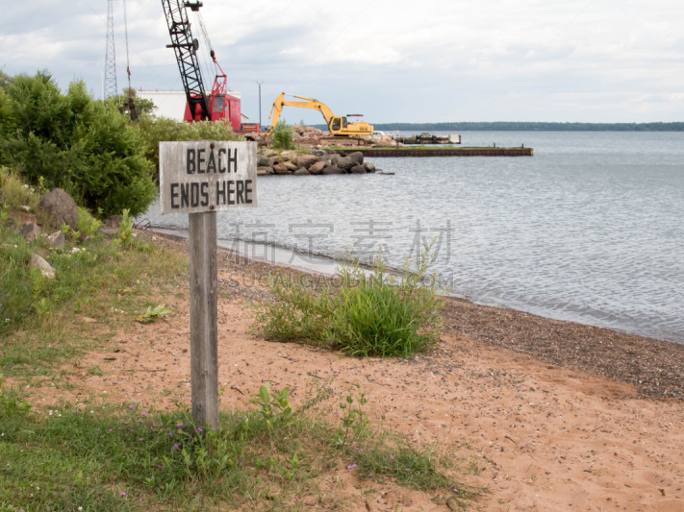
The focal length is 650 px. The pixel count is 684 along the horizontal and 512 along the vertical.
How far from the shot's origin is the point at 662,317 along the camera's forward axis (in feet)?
38.2

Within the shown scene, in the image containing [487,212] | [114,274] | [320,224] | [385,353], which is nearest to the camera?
[385,353]

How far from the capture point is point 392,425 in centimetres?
504

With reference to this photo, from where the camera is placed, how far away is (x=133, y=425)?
168 inches

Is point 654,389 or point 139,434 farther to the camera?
point 654,389

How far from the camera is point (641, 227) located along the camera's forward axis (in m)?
25.4

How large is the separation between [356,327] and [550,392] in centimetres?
209

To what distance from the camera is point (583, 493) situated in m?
4.19

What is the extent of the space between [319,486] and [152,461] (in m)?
1.02

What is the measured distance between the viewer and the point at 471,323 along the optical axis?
9684mm

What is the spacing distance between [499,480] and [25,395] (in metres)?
3.48

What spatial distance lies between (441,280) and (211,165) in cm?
1063

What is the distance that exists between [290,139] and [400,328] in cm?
5853

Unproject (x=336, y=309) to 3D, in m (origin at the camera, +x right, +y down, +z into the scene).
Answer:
(-0.06, 0.60, 7.16)

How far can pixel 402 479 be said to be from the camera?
13.4 feet

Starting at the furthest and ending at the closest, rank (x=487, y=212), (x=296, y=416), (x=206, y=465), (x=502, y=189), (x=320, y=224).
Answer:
1. (x=502, y=189)
2. (x=487, y=212)
3. (x=320, y=224)
4. (x=296, y=416)
5. (x=206, y=465)

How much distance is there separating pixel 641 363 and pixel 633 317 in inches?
150

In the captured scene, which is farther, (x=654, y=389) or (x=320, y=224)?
(x=320, y=224)

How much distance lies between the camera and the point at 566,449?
4906 mm

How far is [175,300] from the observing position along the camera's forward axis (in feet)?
27.0

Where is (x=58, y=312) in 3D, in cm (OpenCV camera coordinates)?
(-300, 60, 684)

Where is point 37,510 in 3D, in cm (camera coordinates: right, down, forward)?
(-151, 127, 321)
